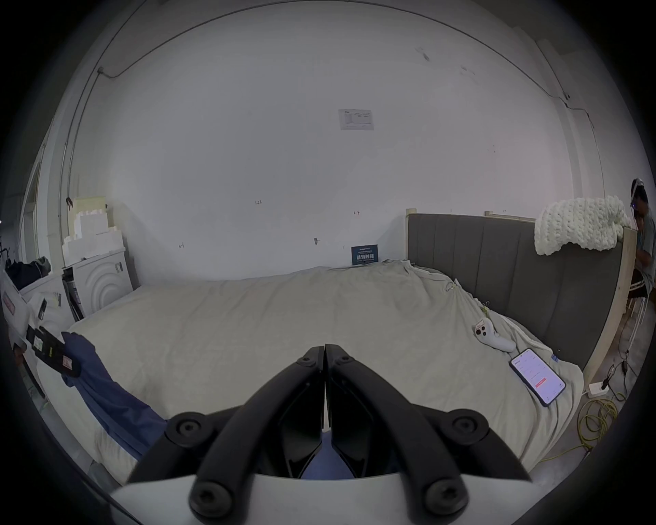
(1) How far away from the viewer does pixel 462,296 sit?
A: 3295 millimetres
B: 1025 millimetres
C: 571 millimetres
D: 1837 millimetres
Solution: C: 571 millimetres
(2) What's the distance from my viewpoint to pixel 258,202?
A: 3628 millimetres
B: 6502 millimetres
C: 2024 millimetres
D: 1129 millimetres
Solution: D: 1129 millimetres
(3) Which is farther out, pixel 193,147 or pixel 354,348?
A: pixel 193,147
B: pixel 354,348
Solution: A: pixel 193,147
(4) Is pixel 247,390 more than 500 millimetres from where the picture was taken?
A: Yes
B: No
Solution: B: No
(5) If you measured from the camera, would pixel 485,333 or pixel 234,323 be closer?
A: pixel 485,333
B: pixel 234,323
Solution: A: pixel 485,333
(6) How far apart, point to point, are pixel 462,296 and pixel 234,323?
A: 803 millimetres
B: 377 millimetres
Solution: A: 803 millimetres
